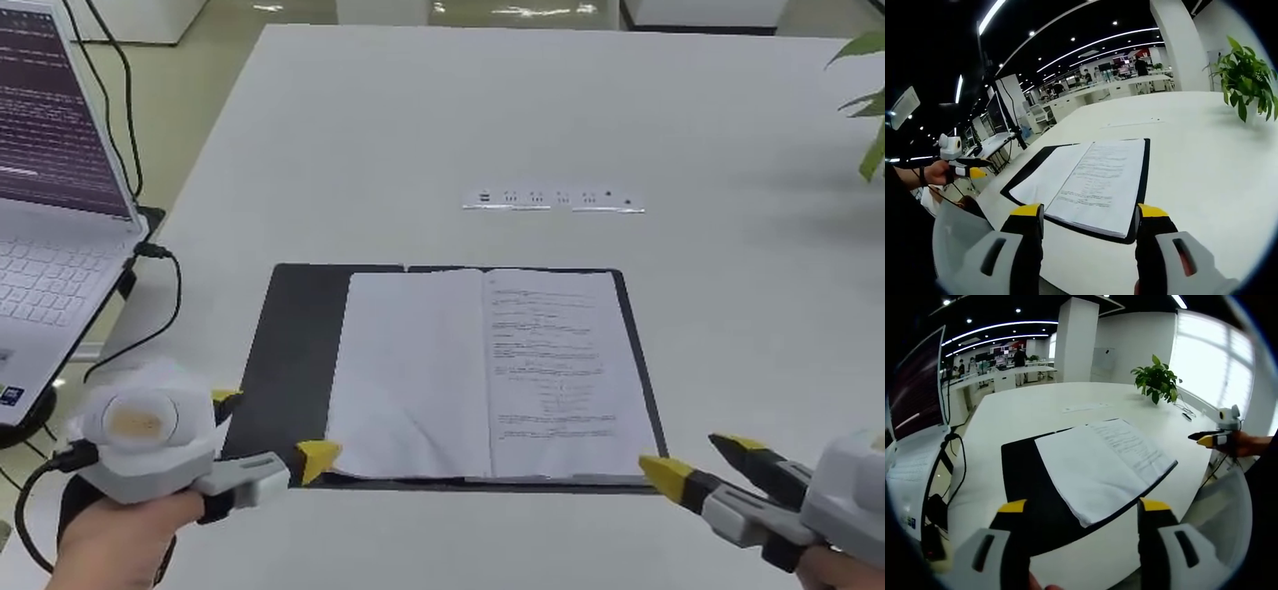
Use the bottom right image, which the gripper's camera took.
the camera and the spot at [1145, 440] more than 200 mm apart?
Yes.

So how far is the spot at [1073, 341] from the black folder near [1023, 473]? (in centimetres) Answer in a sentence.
The direct distance between the spot at [1073, 341] and the black folder near [1023, 473] works out to 293.2 cm.

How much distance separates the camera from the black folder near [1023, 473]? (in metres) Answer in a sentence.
The distance between the lens and the black folder near [1023, 473] is 0.279 m.

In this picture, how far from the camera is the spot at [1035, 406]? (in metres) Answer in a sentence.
The z-distance from the camera to the spot at [1035, 406] is 0.599 m.

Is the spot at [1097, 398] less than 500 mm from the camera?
No.

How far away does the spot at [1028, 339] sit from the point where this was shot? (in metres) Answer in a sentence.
Measured from the camera, the spot at [1028, 339] is 4.948 m away.

